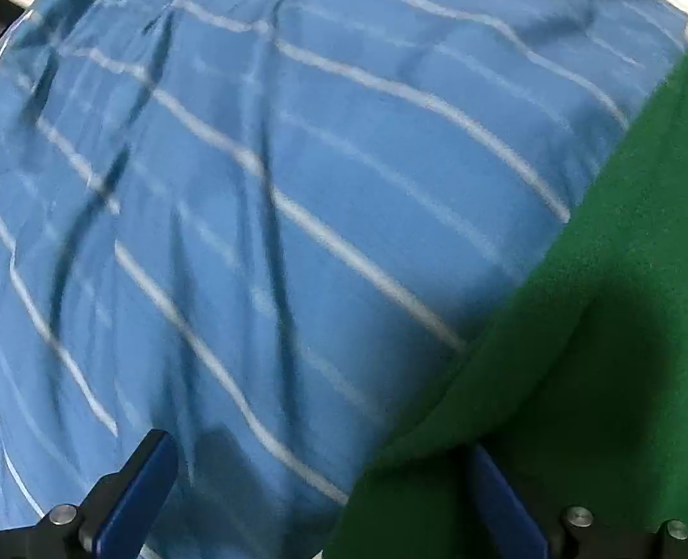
the spot at (566, 61) depth from viewpoint:
14.1 cm
viewer distance to the spot at (546, 508):
6.6 cm
the spot at (155, 273) → the spot at (546, 508) length:
14.5 cm
